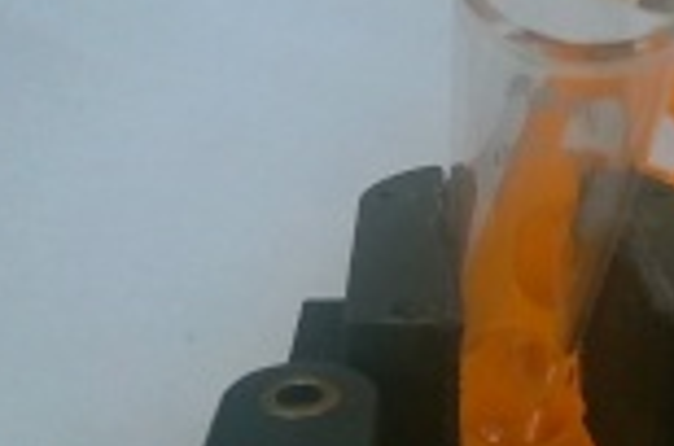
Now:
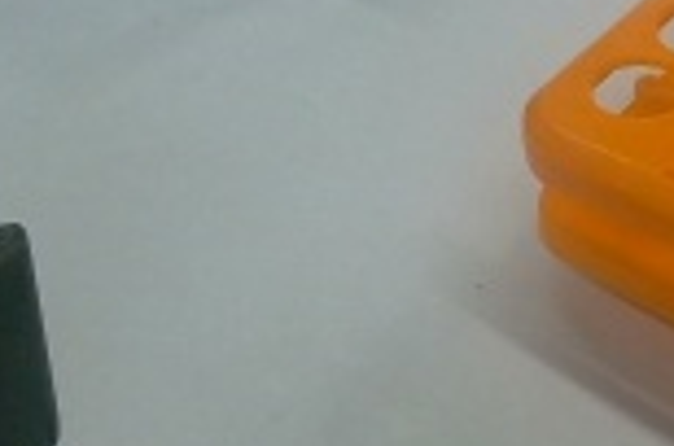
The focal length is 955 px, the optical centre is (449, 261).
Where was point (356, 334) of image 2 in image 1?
out of view
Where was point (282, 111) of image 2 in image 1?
out of view
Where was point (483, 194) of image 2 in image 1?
out of view
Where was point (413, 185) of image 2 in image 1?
out of view
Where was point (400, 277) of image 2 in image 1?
out of view
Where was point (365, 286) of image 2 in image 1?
out of view
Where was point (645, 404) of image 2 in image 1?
out of view
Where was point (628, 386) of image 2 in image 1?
out of view
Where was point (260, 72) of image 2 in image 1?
out of view
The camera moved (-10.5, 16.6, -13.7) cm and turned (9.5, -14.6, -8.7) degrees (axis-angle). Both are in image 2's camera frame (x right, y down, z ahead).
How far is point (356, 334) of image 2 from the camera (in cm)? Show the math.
Match in image 1: out of view, so can't triangulate
Depth by eye ≈ 20.9 cm
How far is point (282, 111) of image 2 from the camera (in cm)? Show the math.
Match in image 1: out of view, so can't triangulate
Depth by eye ≈ 26.5 cm
